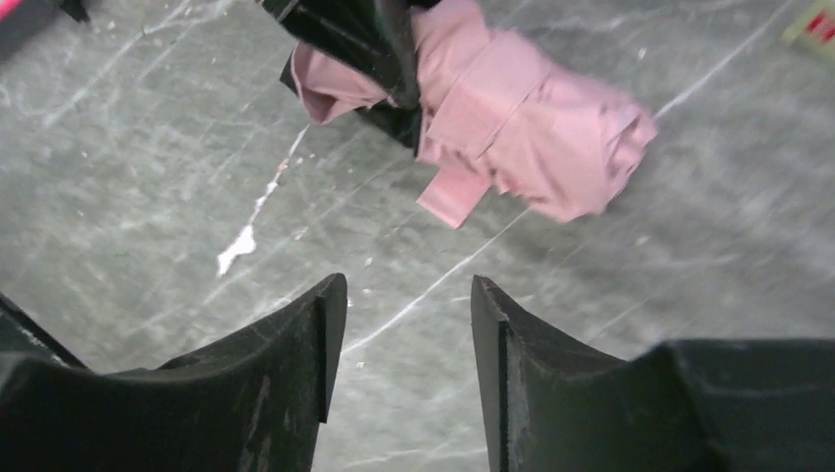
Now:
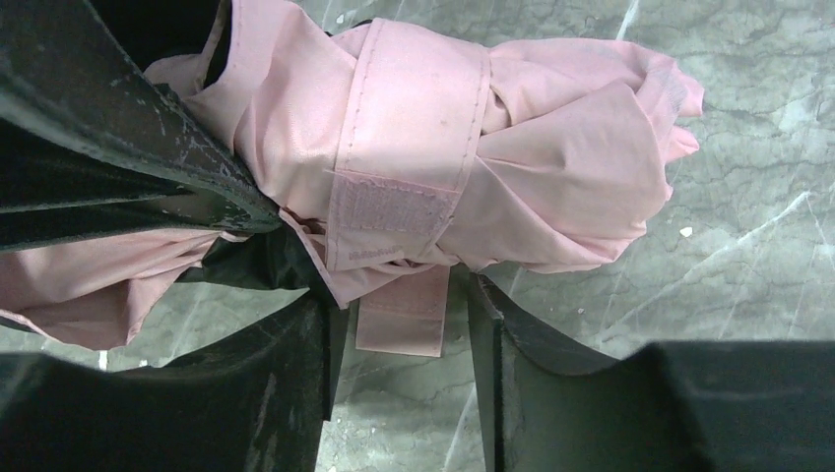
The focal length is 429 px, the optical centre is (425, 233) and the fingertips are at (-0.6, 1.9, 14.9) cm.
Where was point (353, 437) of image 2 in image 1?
[388, 247]
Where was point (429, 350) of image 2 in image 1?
[453, 223]
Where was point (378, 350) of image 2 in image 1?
[427, 208]
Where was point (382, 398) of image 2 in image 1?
[416, 237]
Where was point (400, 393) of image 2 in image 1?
[426, 239]
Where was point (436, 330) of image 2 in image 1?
[462, 216]
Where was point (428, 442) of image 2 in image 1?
[425, 273]
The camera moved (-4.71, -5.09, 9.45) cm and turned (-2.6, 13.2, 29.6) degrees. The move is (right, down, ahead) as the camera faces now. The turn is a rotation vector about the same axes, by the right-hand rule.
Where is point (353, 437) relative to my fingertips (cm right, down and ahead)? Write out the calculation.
In image 1: (388, 247)
Lens distortion: small
Without the rotation = (388, 247) rotated by (2.6, -13.2, -29.6) degrees = (297, 271)
Parallax in y = 271 − 437 = -166 px
Pixels from centre = 271 − 233 = 38 px
Depth = (focal length × move down − pixels from centre × move ahead) ÷ parallax = (429 × (-5.09) − 38 × 9.45) ÷ (-166) = (-2183.61 − 359.1) ÷ (-166) = -2542.71 ÷ (-166) = 15.3 cm
Right of the camera = (x − centre x) × depth ÷ focal length = (353 − 425) × 15.3 ÷ 429 = -2.6 cm
Down from the camera = (y − centre y) × depth ÷ focal length = (437 − 233) × 15.3 ÷ 429 = 7.3 cm
Offset = (right, down, depth) − fingertips = (-2.6, 7.3, 15.3) − (-0.6, 1.9, 14.9) = (-2.0, 5.4, 0.4) cm
Would the fingertips close on that exact spot? no
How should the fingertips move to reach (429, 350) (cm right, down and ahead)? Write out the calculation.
In image 1: (453, 223)
Lens distortion: small
Without the rotation = (453, 223) rotated by (2.6, -13.2, -29.6) degrees = (344, 217)
Parallax in y = 217 − 350 = -133 px
Pixels from centre = 217 − 233 = -16 px
Depth = (focal length × move down − pixels from centre × move ahead) ÷ parallax = (429 × (-5.09) − (-16) × 9.45) ÷ (-133) = (-2183.61 − (-151.2)) ÷ (-133) = -2032.41 ÷ (-133) = 15.3 cm
Right of the camera = (x − centre x) × depth ÷ focal length = (429 − 425) × 15.3 ÷ 429 = 0.1 cm
Down from the camera = (y − centre y) × depth ÷ focal length = (350 − 233) × 15.3 ÷ 429 = 4.2 cm
Offset = (right, down, depth) − fingertips = (0.1, 4.2, 15.3) − (-0.6, 1.9, 14.9) = (0.7, 2.3, 0.4) cm
Would the fingertips close on that exact spot? maybe
